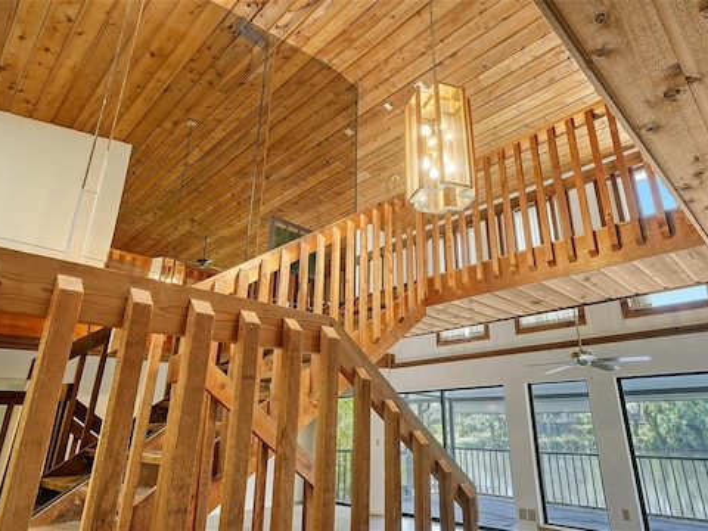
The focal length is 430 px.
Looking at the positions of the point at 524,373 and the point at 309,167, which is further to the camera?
the point at 524,373

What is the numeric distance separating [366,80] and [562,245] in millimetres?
2407

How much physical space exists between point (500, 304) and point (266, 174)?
3.34 metres

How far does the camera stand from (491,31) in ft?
11.6

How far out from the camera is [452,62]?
12.7ft

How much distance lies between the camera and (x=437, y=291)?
4.07m

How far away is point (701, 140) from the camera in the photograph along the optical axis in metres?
1.64

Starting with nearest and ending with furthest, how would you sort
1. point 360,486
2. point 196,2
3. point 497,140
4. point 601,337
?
point 360,486 → point 196,2 → point 497,140 → point 601,337

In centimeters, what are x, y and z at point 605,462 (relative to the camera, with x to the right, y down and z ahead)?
(339, 265, 558)

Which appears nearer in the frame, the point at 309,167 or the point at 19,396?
the point at 19,396

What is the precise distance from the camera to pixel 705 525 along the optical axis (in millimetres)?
4937

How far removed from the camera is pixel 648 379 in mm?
5539

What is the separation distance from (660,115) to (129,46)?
12.8 ft

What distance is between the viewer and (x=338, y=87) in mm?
4295

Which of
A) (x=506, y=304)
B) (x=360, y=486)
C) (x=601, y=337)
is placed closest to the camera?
(x=360, y=486)

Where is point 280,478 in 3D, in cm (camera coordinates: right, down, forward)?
(-23, 69, 142)

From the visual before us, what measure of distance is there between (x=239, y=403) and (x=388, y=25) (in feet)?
11.0

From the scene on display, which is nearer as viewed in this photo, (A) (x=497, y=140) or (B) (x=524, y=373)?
(A) (x=497, y=140)

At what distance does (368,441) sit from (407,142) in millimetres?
1916

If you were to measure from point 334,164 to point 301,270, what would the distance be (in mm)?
2424

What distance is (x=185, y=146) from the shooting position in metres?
5.15

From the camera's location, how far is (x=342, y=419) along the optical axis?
892cm

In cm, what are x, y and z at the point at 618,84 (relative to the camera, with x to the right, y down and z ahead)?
(88, -60, 138)
